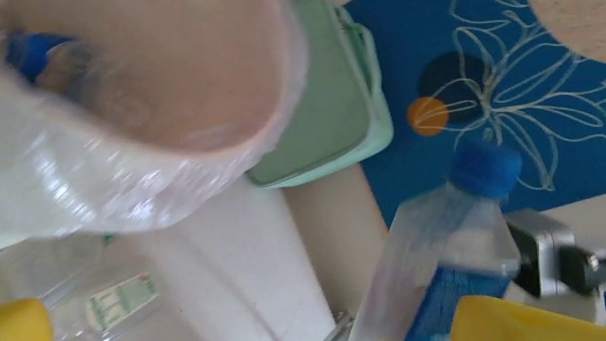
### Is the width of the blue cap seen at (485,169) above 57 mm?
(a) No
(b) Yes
a

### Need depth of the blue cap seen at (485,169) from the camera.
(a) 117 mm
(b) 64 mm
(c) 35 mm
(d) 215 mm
d

